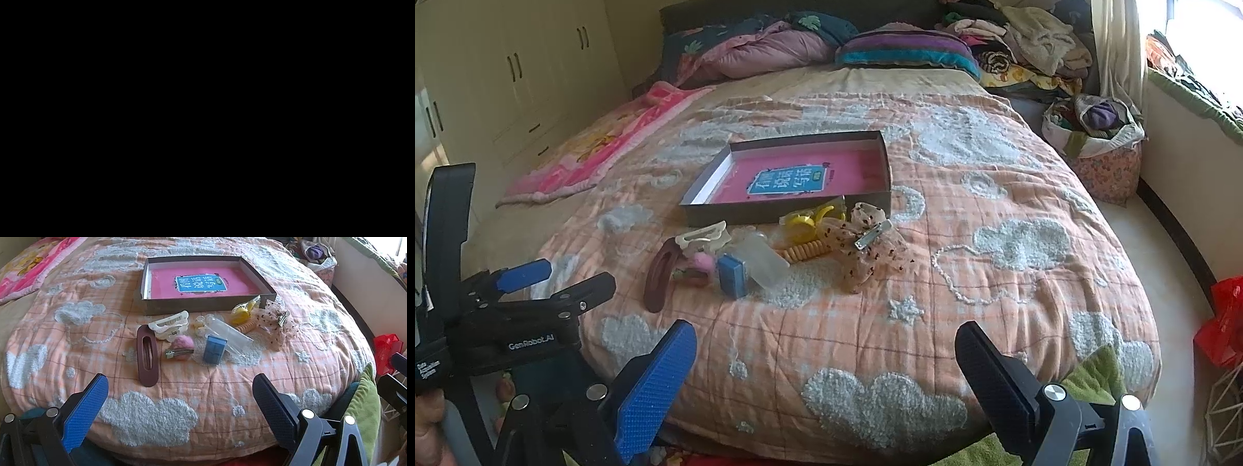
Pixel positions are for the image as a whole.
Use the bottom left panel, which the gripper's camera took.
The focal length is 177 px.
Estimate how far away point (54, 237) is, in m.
0.998
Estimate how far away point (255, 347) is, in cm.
30.8
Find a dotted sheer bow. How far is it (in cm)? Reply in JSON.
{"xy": [277, 323], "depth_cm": 30.1}
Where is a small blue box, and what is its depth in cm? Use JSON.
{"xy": [214, 349], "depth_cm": 26.9}
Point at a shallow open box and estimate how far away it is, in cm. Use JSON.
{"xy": [151, 280], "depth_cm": 46.3}
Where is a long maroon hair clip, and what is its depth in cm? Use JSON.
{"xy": [147, 355], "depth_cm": 28.0}
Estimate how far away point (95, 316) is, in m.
0.352
